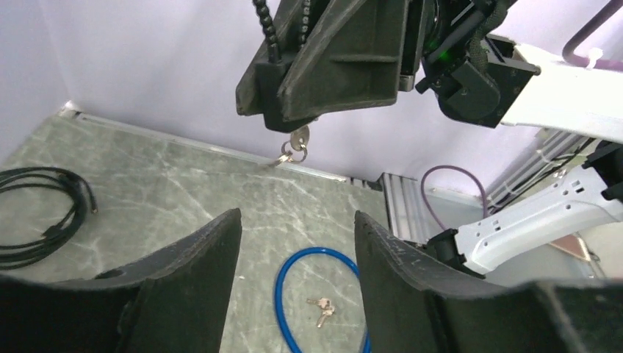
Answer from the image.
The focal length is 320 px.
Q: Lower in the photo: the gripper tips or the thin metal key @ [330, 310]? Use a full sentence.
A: The thin metal key @ [330, 310] is lower in the photo.
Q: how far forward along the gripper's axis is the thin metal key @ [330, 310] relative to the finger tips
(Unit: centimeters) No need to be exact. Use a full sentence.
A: Moving straight along its axis, the tool tip reaches the level of the thin metal key @ [330, 310] after 8 centimeters.
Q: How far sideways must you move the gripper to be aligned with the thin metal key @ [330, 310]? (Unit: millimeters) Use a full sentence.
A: The TCP must translate sideways to align with the thin metal key @ [330, 310], by 37 millimeters to the right.
